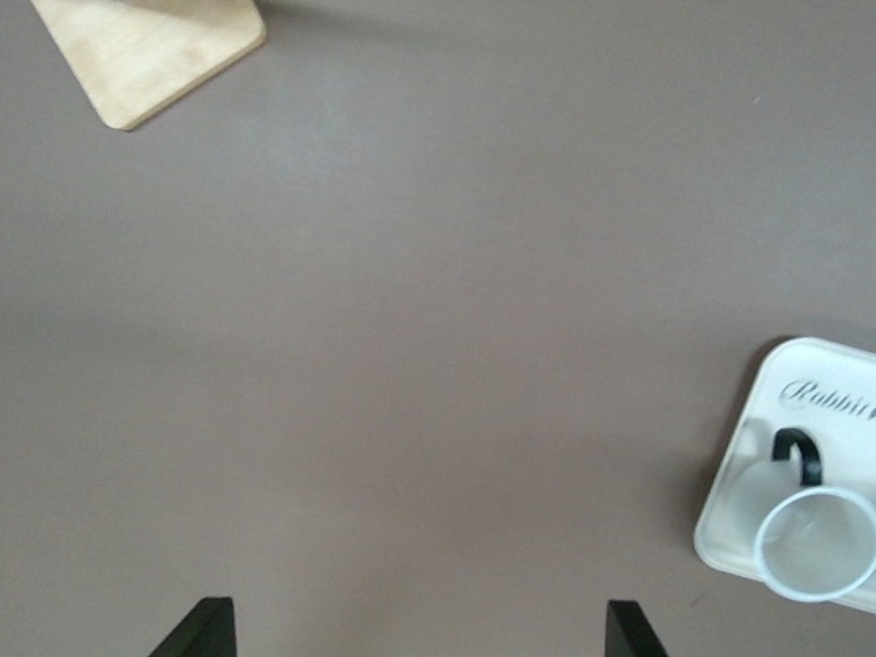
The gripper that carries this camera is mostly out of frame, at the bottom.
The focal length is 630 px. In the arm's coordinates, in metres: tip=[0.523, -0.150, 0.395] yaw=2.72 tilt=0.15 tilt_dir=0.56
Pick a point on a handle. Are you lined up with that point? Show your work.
Handle: at (790, 437)
Spot straight below the gripper: (486, 368)
Offset right in the picture: about 0.248 m
Offset up in the picture: about -0.049 m
Picture right, in the arm's axes = (cos(yaw), sin(yaw)) = (cos(2.72), sin(2.72)) = (-0.912, 0.409)
Picture up, in the arm's axes = (-sin(yaw), cos(yaw)) = (-0.409, -0.912)
Move = offset right * picture right + offset up * picture up = 0.248 * (-0.912, 0.409) + (-0.049) * (-0.409, -0.912) = (-0.206, 0.146) m
New position = tip + move = (0.523, -0.150) + (-0.206, 0.146) = (0.317, -0.004) m
Length of the move = sqrt((-0.206)^2 + 0.146^2) = 0.252 m
Lined up (within 0.02 m)? 0.252 >= 0.02, so no
